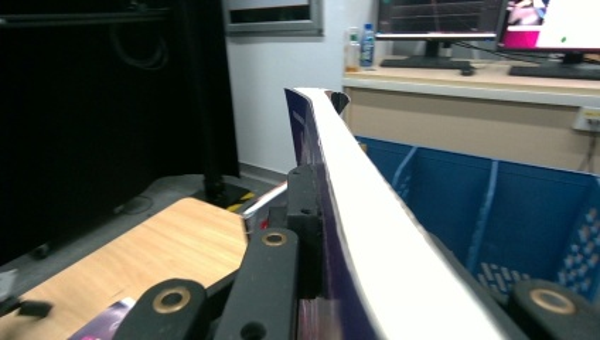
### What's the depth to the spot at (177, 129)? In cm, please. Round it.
180 cm

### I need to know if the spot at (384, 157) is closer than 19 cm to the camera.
no

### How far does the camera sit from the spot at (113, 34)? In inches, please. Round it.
53 in

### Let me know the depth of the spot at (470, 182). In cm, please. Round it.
35 cm

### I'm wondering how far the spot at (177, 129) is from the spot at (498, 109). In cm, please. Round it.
162 cm

